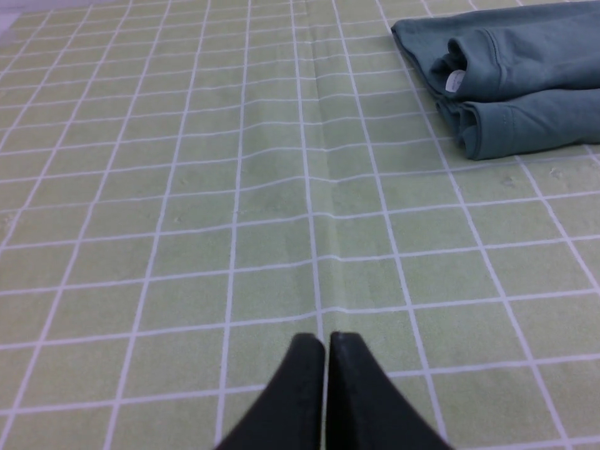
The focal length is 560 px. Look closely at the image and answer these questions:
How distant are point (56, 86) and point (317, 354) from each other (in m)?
0.518

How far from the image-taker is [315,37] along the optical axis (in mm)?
565

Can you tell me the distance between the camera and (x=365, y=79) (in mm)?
488

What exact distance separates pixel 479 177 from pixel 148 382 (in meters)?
0.238

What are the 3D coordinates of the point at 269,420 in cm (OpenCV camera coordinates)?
(-0.4, 2.8, 8.1)

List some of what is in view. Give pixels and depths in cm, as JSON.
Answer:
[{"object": "white label", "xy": [455, 79], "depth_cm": 39.7}]

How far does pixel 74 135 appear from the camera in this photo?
1.516 ft

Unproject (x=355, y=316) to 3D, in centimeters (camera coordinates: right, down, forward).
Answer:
(2.9, 4.7, 28.6)

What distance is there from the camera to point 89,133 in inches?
18.24

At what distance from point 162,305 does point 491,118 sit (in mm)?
235

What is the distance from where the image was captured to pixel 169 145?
43.7cm

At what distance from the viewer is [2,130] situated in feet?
1.576

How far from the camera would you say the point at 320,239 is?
332 millimetres

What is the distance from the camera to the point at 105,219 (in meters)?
0.372

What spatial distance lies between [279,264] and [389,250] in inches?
2.50

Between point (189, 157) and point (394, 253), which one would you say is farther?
point (189, 157)

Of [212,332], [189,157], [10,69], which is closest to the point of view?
[212,332]

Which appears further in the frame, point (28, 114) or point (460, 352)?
point (28, 114)
